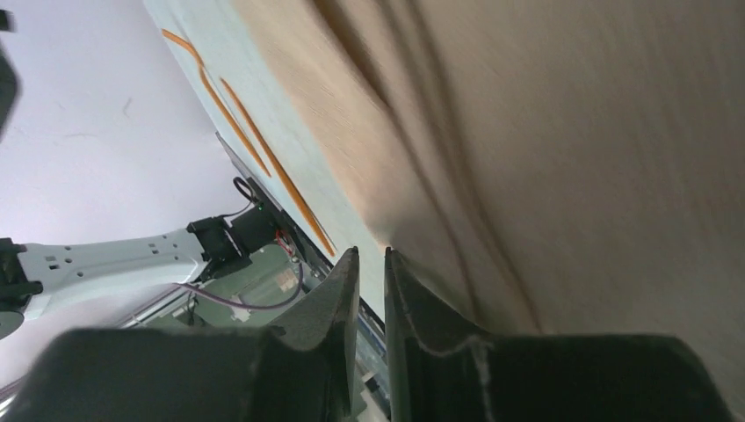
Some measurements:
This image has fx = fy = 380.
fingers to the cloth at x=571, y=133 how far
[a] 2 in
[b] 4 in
b
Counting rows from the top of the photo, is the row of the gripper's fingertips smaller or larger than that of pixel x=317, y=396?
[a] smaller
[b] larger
a
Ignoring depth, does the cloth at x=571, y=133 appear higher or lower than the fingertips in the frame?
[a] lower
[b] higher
b
